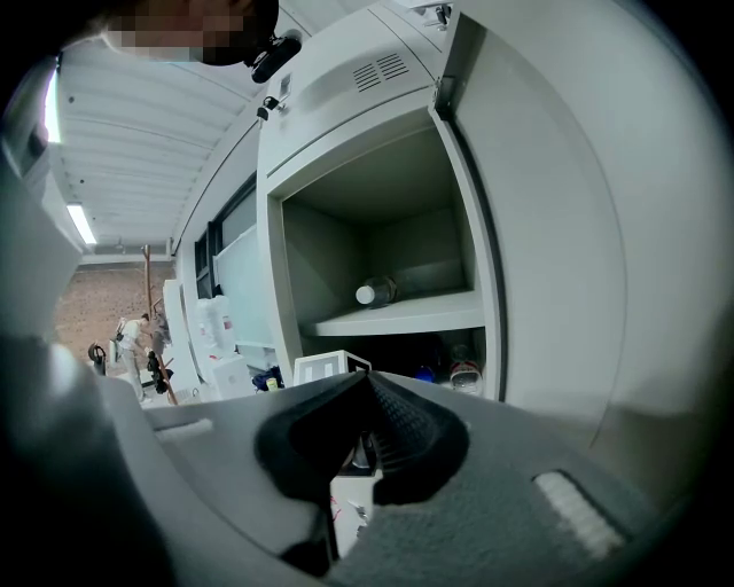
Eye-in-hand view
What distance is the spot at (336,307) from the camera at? 0.383 metres
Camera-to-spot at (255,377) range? 1.388 metres
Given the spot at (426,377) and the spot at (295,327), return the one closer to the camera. The spot at (295,327)
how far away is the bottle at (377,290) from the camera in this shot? 0.330 metres
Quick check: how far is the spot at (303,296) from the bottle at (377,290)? 0.139 metres
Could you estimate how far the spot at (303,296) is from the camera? 0.303 metres
